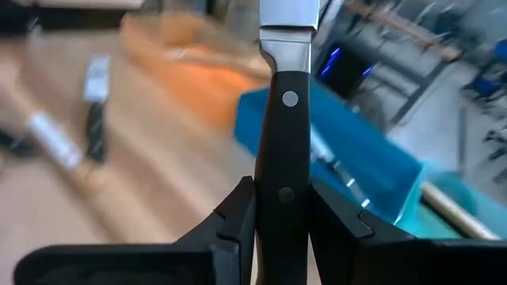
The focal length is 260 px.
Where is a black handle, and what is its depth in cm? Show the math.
Pixel: (282, 165)
Endpoints: (255, 178), (308, 178)
Span in the image = 308 - 255 = 53 px
True span ≈ 1.9 cm
Distance = focal length · true span / span in the image = 260 · 1.9 / 53 = 9.3 cm
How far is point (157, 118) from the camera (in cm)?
36.9
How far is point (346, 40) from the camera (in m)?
2.702
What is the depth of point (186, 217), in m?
0.274
